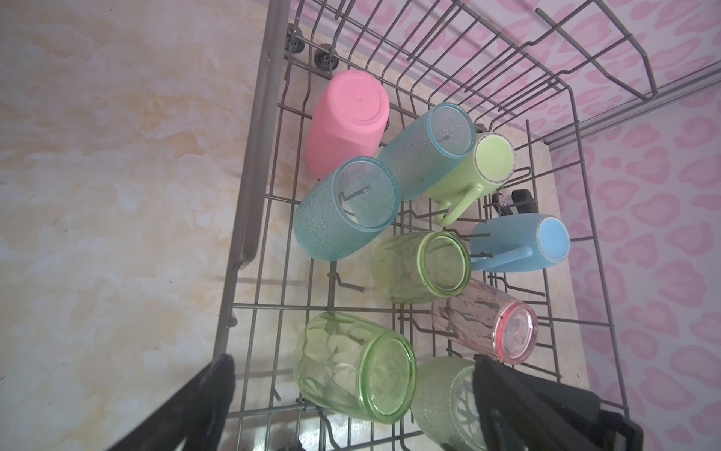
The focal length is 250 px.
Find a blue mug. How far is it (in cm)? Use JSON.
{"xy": [527, 243], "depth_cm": 32.0}
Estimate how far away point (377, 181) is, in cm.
20.0
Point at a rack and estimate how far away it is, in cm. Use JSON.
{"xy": [286, 287], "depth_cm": 30.0}
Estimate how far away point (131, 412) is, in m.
0.220
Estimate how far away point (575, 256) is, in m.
0.681
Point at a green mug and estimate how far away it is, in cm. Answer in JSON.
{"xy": [484, 170], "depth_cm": 29.3}
